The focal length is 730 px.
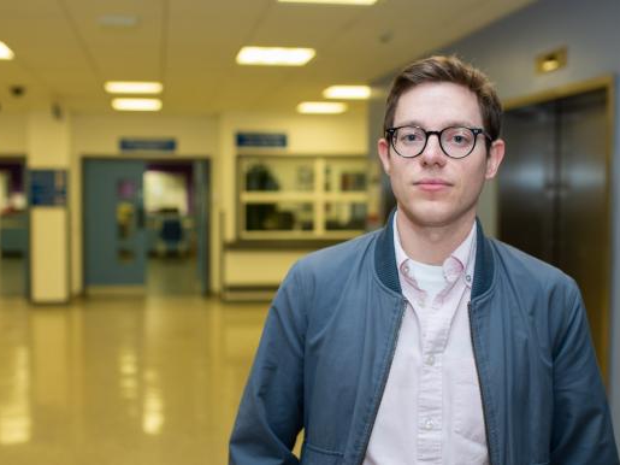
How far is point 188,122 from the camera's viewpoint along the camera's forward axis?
12.2 m

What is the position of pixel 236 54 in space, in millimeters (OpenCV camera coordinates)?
(-708, -1711, 7051)

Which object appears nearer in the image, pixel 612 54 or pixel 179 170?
pixel 612 54

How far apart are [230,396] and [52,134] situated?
22.2 ft

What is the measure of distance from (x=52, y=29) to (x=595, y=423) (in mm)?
5540

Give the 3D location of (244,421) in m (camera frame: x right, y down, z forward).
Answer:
(-0.14, 0.39, 1.53)

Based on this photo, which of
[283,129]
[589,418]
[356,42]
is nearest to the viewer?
[589,418]

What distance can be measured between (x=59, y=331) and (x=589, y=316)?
6.41 m

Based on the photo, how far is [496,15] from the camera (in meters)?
5.56

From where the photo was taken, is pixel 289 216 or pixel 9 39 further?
pixel 289 216

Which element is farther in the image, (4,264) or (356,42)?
(4,264)

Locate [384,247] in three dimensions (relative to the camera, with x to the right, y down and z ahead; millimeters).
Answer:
(159, 32, 1571)

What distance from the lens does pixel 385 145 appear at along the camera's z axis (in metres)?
1.56

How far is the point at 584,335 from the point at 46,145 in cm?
1083

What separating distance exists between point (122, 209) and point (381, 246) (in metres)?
11.4

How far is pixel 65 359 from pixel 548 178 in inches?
196

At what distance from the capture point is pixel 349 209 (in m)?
12.3

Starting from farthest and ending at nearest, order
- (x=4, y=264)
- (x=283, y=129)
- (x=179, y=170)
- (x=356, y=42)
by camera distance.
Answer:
(x=179, y=170) > (x=4, y=264) > (x=283, y=129) > (x=356, y=42)

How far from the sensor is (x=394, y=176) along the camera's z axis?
1506mm

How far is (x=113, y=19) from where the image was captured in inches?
221

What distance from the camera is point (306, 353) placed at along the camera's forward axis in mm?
1562

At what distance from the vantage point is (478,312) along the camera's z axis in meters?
1.49

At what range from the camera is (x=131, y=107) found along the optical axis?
11.1m
